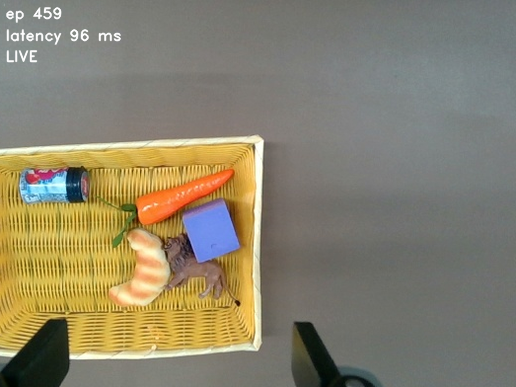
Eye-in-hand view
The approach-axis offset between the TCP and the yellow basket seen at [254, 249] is 32.7 centimeters.
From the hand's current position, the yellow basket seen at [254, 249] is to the right.
